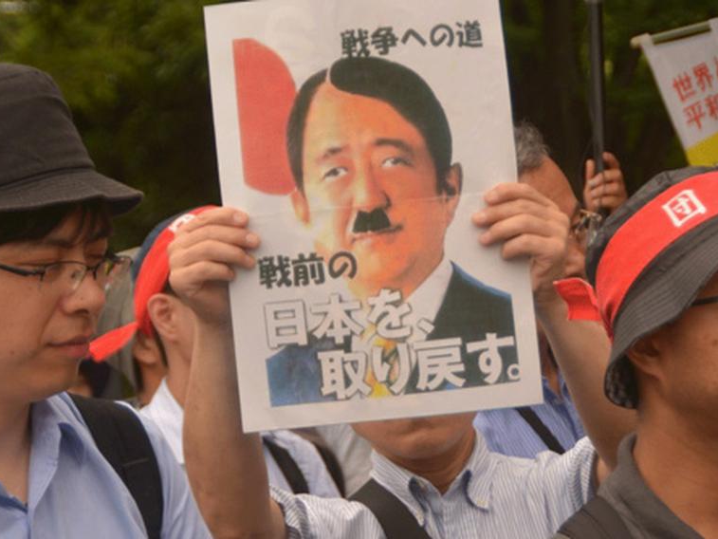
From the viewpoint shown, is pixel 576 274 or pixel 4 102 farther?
pixel 576 274

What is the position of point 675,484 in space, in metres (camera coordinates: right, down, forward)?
(0.56, 0.38, 5.45)

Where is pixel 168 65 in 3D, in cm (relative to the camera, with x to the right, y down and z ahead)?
(-96, -102, 1547)

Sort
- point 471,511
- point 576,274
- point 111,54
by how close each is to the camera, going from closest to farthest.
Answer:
point 471,511, point 576,274, point 111,54

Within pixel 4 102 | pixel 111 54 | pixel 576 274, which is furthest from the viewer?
pixel 111 54

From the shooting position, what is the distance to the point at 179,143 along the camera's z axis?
16626 mm

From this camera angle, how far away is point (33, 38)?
49.1 feet

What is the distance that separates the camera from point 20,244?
5.06 meters

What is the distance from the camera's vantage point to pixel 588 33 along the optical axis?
12.7 metres

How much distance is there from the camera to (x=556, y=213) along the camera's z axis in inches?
220

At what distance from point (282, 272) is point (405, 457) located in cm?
140

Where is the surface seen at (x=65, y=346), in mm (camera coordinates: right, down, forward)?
(-491, 129, 5149)

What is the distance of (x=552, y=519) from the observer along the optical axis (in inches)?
262

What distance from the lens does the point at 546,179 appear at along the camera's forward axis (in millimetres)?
9038

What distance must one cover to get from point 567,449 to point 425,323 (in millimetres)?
2485

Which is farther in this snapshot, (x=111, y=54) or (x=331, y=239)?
(x=111, y=54)

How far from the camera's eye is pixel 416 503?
6719mm

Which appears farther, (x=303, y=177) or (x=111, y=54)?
(x=111, y=54)

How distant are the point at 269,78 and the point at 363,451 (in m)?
3.59

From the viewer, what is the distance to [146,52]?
1546 centimetres

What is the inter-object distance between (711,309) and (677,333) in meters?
0.09

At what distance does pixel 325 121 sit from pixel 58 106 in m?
0.51

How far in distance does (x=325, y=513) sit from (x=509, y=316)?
3.52 feet
